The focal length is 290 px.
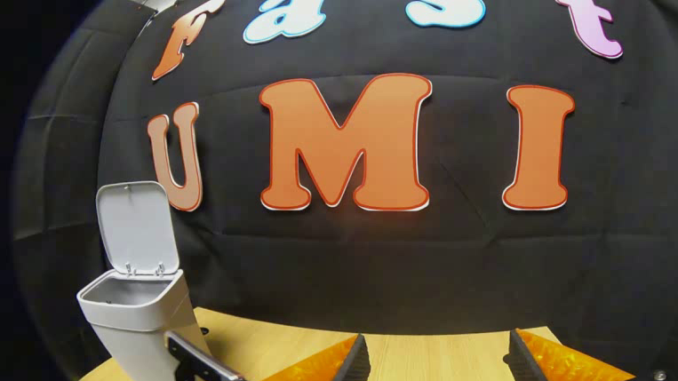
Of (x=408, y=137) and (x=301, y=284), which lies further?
(x=301, y=284)

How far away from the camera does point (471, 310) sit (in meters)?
0.558

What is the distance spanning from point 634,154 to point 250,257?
99.5cm

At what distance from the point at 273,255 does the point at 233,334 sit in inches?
12.21

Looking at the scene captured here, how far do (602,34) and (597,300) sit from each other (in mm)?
821

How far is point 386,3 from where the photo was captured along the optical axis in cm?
52.5

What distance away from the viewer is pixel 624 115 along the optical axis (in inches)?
15.32

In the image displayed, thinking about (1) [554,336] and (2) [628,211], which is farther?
(1) [554,336]

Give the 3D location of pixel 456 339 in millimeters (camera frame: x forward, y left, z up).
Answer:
(568, -266, -422)

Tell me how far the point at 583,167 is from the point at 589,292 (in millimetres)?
377

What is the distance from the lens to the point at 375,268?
0.595m

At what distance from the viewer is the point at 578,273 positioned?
0.466 metres

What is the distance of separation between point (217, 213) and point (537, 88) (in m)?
0.808

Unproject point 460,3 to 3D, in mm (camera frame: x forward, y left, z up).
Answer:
(478, -227, 500)

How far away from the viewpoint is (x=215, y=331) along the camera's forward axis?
26.68 inches

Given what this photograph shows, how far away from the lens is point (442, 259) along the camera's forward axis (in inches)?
21.75

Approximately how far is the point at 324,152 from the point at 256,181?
18.4 centimetres

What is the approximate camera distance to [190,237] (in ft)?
2.373

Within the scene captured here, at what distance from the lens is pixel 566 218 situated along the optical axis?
463 mm

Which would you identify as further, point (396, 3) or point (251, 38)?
point (251, 38)

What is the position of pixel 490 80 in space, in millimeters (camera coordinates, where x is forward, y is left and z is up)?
(477, -287, 265)
